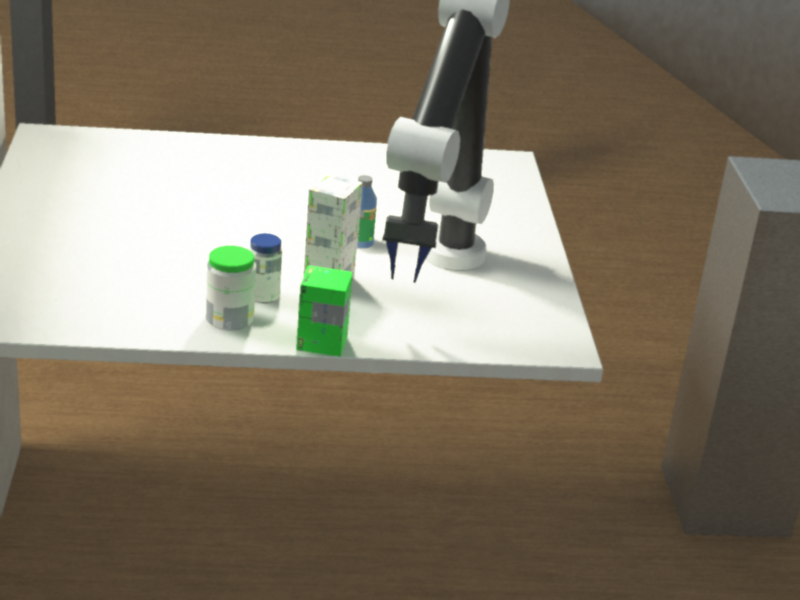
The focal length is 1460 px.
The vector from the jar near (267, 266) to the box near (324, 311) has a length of 0.19 m.
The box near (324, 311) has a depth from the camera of 2.49 m.
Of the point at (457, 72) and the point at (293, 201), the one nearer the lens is the point at (457, 72).
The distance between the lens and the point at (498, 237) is 2.97 m.
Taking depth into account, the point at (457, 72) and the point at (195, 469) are 1.55 m apart.
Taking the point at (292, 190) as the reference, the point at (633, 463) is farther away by 0.78 m.
